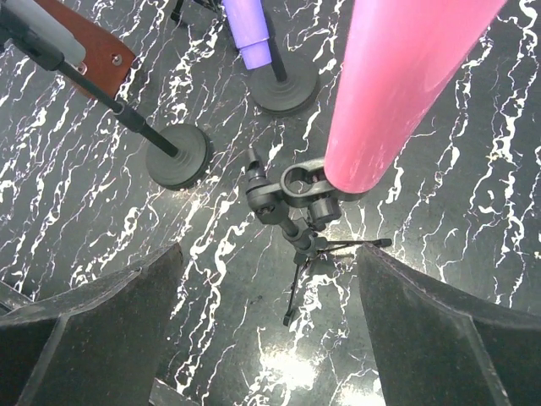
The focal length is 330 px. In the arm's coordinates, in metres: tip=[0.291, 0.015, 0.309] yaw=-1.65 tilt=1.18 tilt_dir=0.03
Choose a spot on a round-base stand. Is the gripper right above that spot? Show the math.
Round-base stand: at (179, 172)
Spot straight below the gripper: (326, 288)
Gap right in the image ≈ -0.213 m
Gap up in the image ≈ 0.173 m
Image right, in the arm's axes = (cos(yaw), sin(yaw)) = (cos(-1.65), sin(-1.65)) = (-0.079, -0.997)
Image up, in the arm's axes = (-sin(yaw), cos(yaw)) = (0.997, -0.079)
Move = gap right * image right + gap up * image up = -0.213 * (-0.079, -0.997) + 0.173 * (0.997, -0.079) = (0.189, 0.199) m
New position = tip + move = (0.291, 0.015) + (0.189, 0.199) = (0.480, 0.214) m
Length of the move = sqrt(0.189^2 + 0.199^2) = 0.274 m
Lined up (within 0.02 m)? 0.274 >= 0.02, so no
